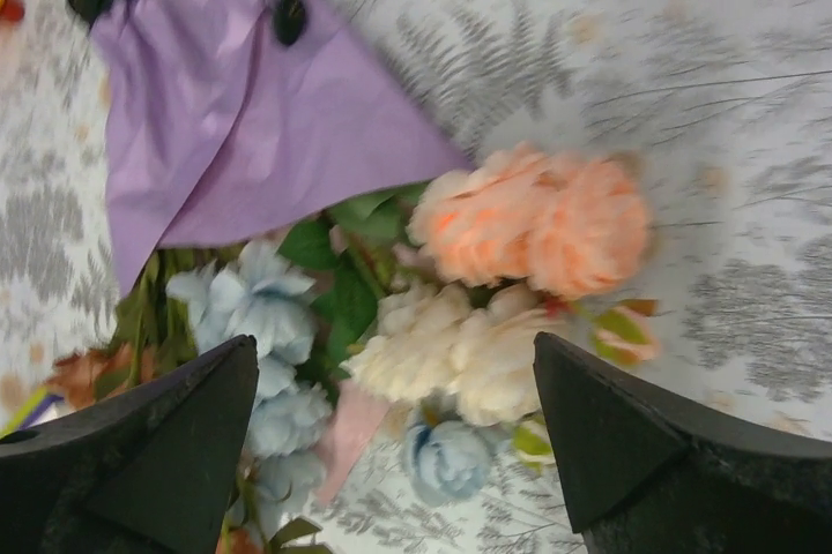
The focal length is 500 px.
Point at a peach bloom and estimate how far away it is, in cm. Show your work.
Position in the image: (588, 237)
Opposite edges: (543, 289), (637, 191)
Apparent size = √((637 - 543)² + (289 - 191)²) = 136 px
Real size ≈ 6.3 cm
Depth = focal length · real size / apparent size = 500 · 6.3 / 136 = 23.2 cm
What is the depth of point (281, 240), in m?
0.295
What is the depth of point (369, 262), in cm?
28.0
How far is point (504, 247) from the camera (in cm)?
23.0
